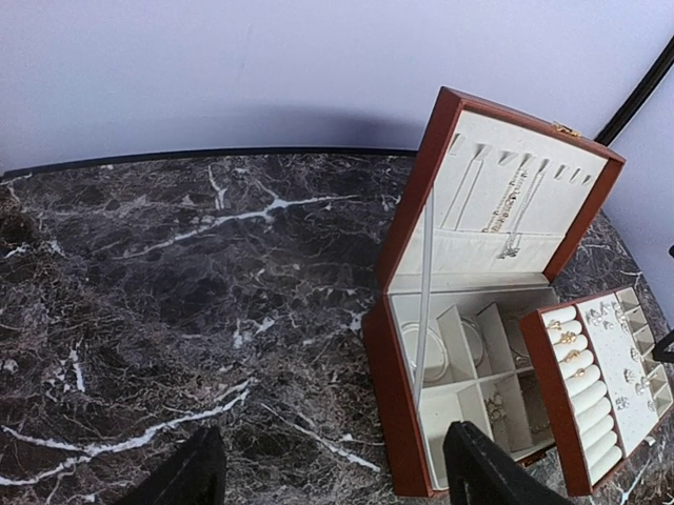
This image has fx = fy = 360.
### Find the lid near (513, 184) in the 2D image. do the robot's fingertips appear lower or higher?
lower

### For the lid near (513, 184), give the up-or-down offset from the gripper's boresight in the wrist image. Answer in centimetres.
up 2.8 cm

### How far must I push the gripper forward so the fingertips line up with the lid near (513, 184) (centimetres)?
21.8 cm

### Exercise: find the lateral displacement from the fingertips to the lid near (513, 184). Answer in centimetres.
right 15.5 cm

